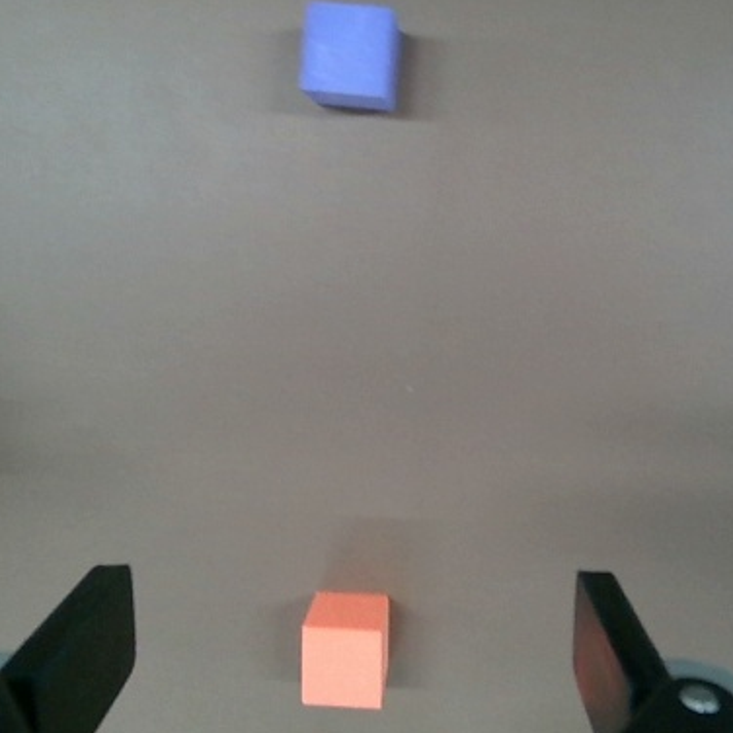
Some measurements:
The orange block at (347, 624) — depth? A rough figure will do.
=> Along the camera's viewing axis, the orange block at (347, 624) is 58 centimetres out.
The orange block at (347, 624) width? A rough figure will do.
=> The estimated width of the orange block at (347, 624) is 6 centimetres.
